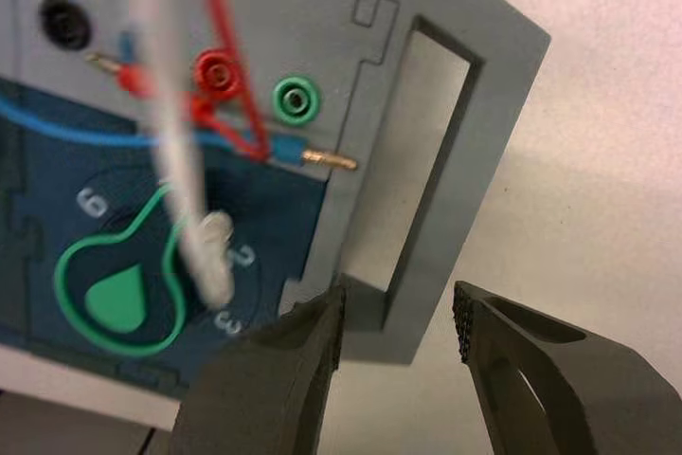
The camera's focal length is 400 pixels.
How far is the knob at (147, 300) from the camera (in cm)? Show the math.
Real size ≈ 3.9 cm
Opposite edges: (103, 230), (173, 341)
Size in the image = √((173 - 103)² + (341 - 230)²) = 131 px
Depth = focal length · real size / size in the image = 400 · 3.9 / 131 = 11.9 cm
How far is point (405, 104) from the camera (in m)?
0.193
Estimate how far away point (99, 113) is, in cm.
12.2
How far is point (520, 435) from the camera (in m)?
0.102
